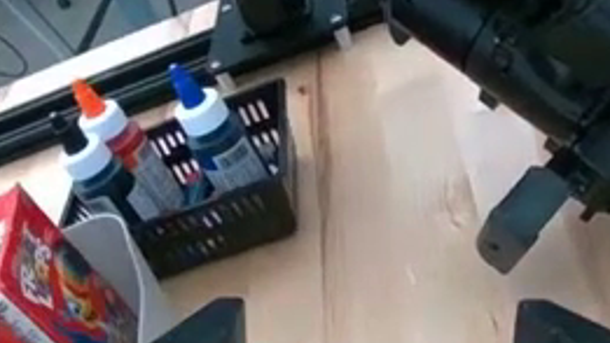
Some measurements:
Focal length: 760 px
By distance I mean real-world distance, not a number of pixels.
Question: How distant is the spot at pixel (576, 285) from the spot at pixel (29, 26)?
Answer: It comes to 338.5 centimetres.

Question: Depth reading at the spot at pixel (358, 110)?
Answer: It's roughly 54.3 centimetres from the lens.

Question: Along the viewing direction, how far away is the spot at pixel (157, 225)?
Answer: Its depth is about 44.8 centimetres.

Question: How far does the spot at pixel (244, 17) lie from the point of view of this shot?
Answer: That's 64.0 centimetres.

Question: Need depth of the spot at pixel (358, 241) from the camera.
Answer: I'd estimate 43.8 centimetres.

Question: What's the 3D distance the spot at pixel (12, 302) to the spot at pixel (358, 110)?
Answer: Approximately 28.9 centimetres.

